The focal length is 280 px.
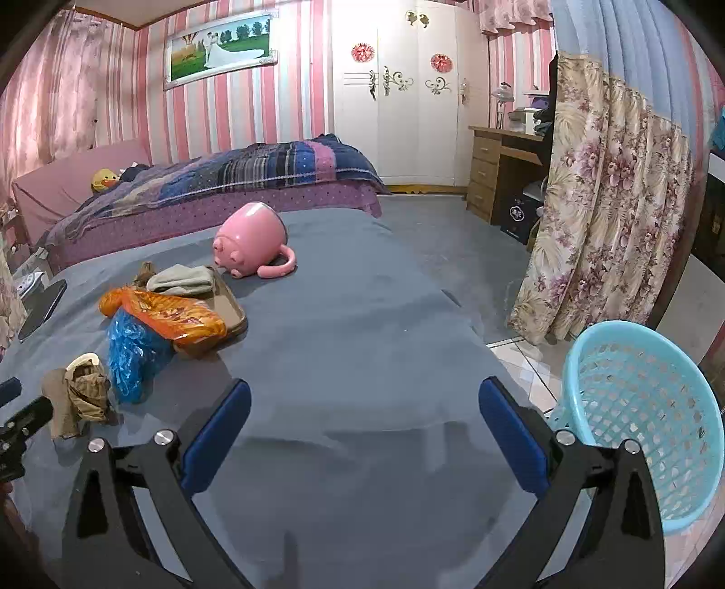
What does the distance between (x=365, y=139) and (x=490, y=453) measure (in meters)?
2.599

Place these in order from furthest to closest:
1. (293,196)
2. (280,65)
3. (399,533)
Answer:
(280,65)
(293,196)
(399,533)

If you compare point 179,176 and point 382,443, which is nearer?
point 382,443

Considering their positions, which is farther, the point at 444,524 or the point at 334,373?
the point at 334,373

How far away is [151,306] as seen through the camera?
0.632 ft

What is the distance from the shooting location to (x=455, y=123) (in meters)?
2.244

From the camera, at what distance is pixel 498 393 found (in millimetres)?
91

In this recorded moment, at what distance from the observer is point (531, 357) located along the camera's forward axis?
844 millimetres

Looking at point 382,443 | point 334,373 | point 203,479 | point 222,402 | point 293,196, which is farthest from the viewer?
point 293,196

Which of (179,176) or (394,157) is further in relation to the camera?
(394,157)

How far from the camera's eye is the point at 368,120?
7.016ft

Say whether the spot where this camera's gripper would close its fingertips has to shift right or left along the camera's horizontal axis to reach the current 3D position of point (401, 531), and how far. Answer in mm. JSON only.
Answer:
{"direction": "right", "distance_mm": 19}

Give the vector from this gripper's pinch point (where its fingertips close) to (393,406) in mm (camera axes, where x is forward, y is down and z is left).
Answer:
(45, 35, -19)

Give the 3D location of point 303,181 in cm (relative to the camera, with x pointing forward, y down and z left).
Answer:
(108.1, -48.4, 25.0)

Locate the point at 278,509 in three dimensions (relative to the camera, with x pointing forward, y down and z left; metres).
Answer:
(0.115, 0.116, 0.046)

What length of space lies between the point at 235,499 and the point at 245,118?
3.280 meters

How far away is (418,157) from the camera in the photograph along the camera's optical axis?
2411 millimetres

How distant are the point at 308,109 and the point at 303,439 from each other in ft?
10.438

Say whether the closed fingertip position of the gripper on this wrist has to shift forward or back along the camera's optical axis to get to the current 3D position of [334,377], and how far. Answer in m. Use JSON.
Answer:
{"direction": "forward", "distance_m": 0.066}

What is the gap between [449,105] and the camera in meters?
2.139

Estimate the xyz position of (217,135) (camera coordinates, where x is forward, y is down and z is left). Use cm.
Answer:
(239.3, -179.2, 161.1)

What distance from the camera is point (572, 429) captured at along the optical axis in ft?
0.454

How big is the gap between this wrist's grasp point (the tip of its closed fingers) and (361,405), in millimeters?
58

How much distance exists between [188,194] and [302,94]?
218.4 cm

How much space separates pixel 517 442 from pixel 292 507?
0.120 meters

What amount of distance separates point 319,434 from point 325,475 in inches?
1.09

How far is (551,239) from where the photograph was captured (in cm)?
64.9
